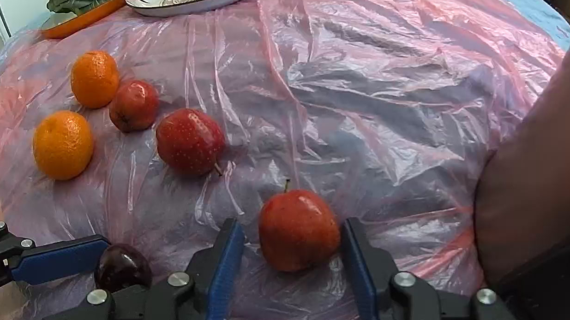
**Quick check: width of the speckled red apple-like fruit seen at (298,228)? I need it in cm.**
3.0 centimetres

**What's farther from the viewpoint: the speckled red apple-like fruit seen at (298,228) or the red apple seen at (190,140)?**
the red apple

